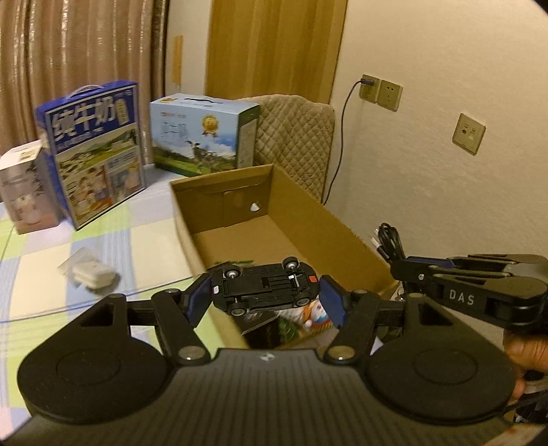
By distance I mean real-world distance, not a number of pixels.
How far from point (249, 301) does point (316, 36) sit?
0.90 metres

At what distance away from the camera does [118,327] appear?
2.55 inches

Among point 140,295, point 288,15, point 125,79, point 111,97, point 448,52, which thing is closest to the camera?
point 140,295

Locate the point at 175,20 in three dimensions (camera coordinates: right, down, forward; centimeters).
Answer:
(-42.4, -91.0, 86.8)

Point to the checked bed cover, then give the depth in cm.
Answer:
(103, 246), 43.6 cm

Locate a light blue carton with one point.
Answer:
[202,133]

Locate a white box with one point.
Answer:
(27, 188)

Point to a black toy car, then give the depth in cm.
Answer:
(265, 286), 14.2 cm

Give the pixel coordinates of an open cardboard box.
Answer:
[346,233]

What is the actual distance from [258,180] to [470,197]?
0.57 m

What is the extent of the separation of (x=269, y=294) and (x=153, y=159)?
70.8 centimetres

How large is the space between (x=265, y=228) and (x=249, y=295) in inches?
15.77

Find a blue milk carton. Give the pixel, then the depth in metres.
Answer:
(92, 150), 0.422 metres

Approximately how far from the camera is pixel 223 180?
1.508ft

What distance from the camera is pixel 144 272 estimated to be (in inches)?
16.14

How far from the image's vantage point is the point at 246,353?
0.06m

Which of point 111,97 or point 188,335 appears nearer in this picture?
point 188,335

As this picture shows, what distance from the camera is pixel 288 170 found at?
0.92 m

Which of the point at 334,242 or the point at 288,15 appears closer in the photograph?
the point at 334,242

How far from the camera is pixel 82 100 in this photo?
351 millimetres

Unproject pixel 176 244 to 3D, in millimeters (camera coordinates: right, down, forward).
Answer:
(-176, 51, 475)

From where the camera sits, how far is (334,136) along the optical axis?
0.95 meters

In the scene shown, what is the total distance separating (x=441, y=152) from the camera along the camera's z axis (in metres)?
0.59
